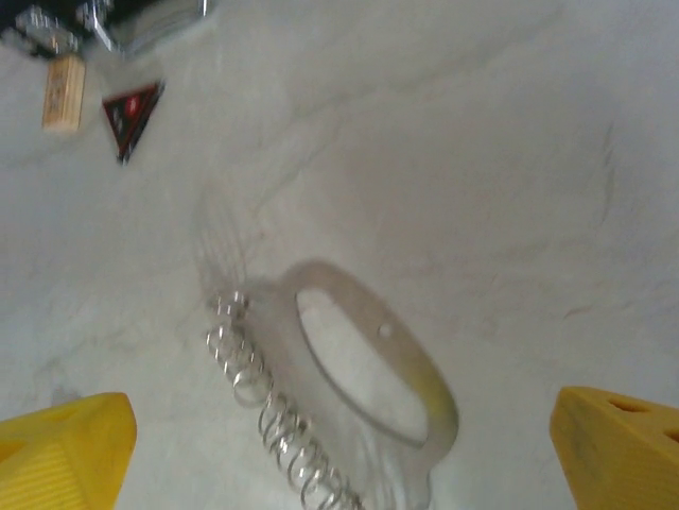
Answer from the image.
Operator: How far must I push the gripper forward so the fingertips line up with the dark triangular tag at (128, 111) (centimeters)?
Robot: 27.1
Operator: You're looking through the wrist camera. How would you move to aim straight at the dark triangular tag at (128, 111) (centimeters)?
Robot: 16.3 to the left, 3.2 up
